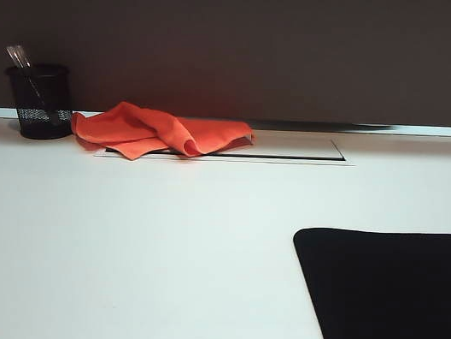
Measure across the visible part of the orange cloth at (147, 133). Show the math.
Real span: about 25.5 cm
Opposite edges: (72, 121), (230, 148)
Apparent span = sqrt((230 - 72)^2 + (148 - 121)^2) = 160 px
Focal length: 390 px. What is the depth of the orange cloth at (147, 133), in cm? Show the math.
Distance = focal length * real span / apparent span = 390 * 25.5 / 160 = 62.2 cm
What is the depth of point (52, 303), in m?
0.314
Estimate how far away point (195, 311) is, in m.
0.316
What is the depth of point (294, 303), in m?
0.330
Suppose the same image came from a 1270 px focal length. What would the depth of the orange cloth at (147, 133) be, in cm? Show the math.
Distance = focal length * real span / apparent span = 1270 * 25.5 / 160 = 202.4 cm
